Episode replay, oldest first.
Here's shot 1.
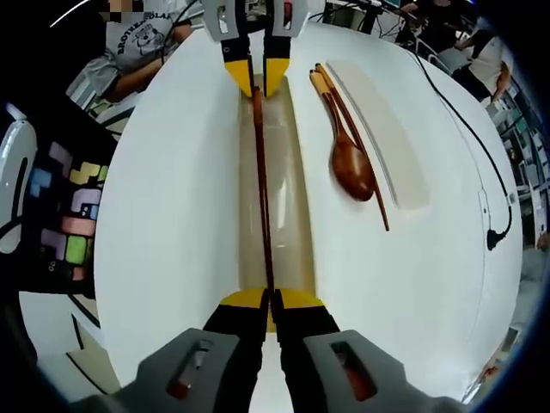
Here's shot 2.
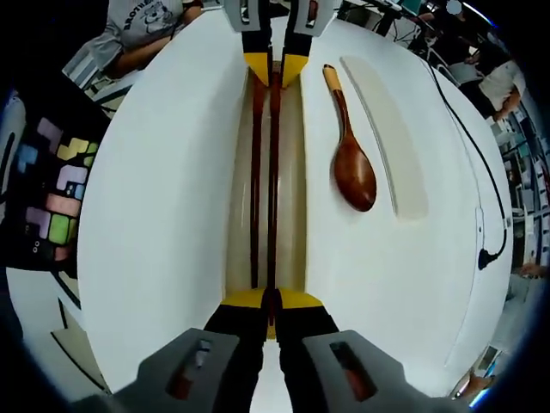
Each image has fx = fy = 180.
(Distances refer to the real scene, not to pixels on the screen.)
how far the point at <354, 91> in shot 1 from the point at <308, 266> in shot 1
Around 8.6 in.
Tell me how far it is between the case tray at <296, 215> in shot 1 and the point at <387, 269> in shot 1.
About 3.8 in apart.
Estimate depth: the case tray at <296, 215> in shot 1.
It's about 5.7 in away.
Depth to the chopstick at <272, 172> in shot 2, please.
Its depth is about 5.4 in.
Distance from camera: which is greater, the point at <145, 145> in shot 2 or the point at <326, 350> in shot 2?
The point at <145, 145> in shot 2 is the farther one.
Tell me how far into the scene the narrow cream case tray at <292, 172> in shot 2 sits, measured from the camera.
5.5 in.
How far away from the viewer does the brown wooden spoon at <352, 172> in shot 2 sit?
5.1 in, roughly.
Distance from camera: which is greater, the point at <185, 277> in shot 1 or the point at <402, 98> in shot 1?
The point at <402, 98> in shot 1 is farther.
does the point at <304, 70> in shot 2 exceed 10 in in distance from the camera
no
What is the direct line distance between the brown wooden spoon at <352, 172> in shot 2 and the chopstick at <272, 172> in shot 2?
I'd say 2.5 in.
